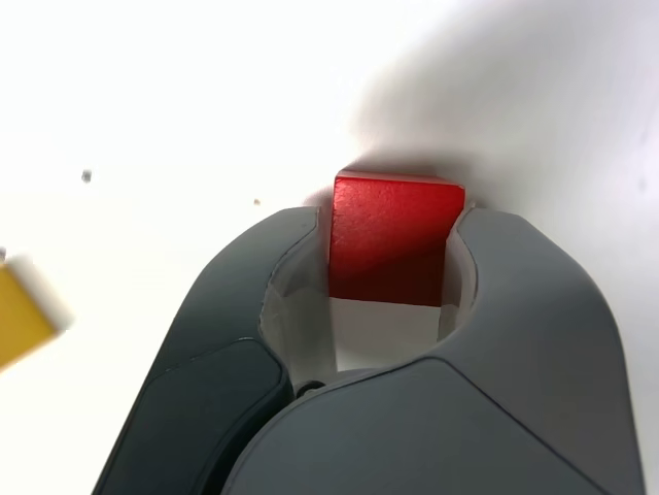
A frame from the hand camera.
Question: For this image, determine the depth of the yellow cube. Round it. Tell me briefly. If it isn't there, say can't see it.
Answer: Relative to the camera, the yellow cube sits at a depth of 18 centimeters.

